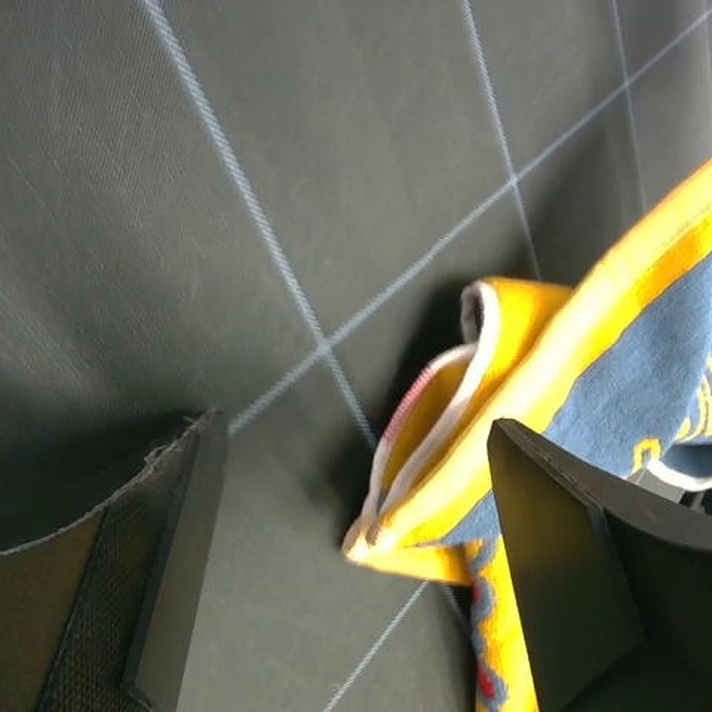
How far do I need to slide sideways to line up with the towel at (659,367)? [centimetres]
That's 11.1 cm to the right.

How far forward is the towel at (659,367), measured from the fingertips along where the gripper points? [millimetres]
52 mm more.

